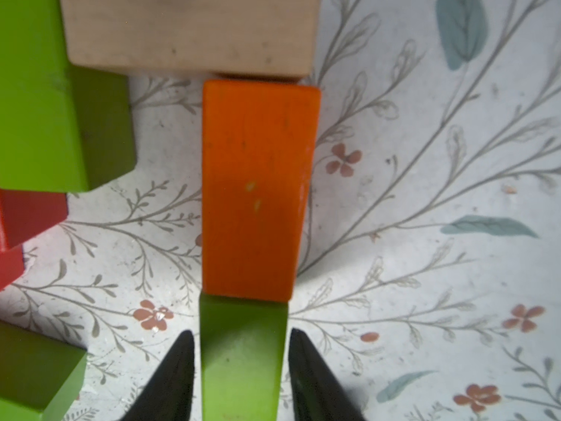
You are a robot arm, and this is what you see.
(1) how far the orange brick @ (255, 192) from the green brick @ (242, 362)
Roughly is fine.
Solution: approximately 6 centimeters
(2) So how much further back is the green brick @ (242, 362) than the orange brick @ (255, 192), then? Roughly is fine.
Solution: approximately 2 centimeters
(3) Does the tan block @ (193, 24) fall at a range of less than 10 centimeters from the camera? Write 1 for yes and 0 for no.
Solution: 1
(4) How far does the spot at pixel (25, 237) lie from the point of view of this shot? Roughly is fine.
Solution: approximately 8 centimeters
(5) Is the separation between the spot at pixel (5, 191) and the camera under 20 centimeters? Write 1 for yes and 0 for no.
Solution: 1
